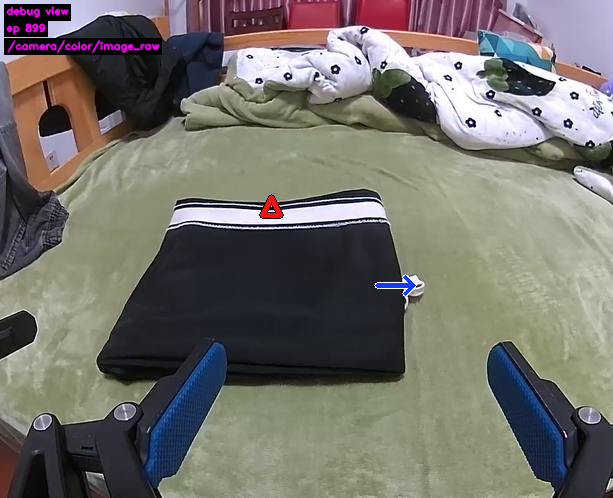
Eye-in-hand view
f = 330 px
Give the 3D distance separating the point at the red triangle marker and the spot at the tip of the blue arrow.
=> 226 mm
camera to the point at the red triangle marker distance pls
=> 473 mm
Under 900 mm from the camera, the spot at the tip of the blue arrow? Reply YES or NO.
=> YES
